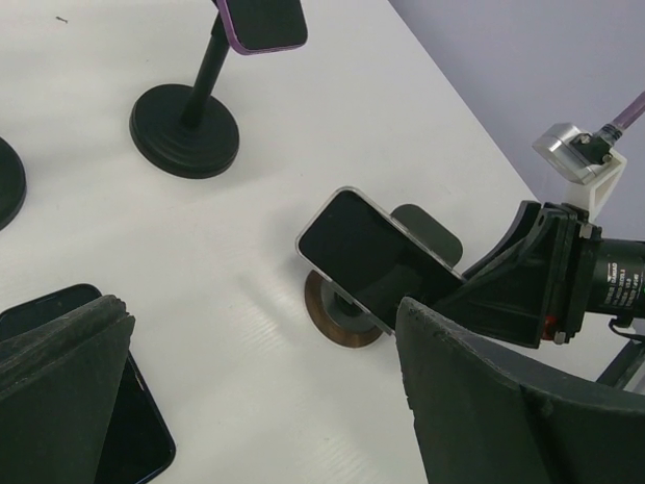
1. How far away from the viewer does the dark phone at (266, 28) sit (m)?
0.30 meters
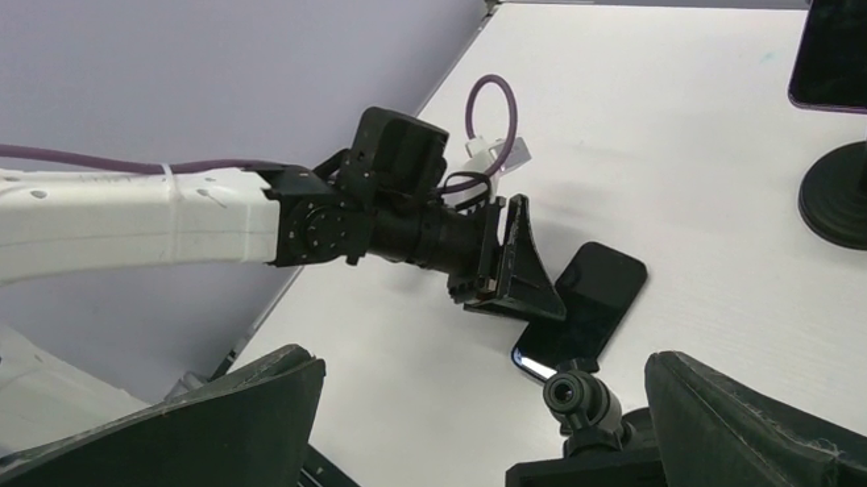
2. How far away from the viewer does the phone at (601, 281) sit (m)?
0.56 meters
